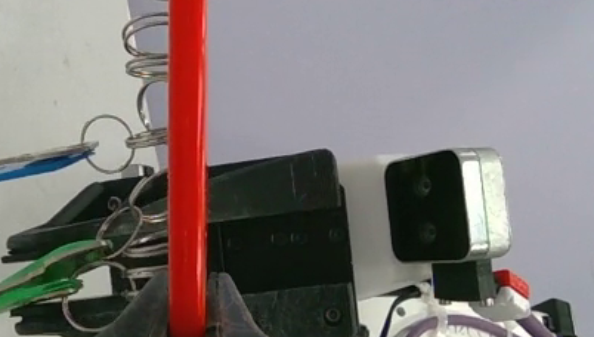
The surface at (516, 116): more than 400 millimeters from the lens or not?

yep

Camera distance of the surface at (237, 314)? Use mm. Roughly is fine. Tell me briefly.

That's 110 millimeters.

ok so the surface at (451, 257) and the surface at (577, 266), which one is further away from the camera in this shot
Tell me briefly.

The surface at (577, 266) is farther.

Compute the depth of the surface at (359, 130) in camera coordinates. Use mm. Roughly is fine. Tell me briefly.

863 millimeters.

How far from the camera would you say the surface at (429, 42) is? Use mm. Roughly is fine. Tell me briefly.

That's 827 millimeters.

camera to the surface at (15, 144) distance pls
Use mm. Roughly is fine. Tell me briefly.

Roughly 520 millimeters from the viewpoint.

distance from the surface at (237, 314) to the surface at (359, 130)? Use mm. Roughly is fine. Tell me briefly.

Close to 763 millimeters.

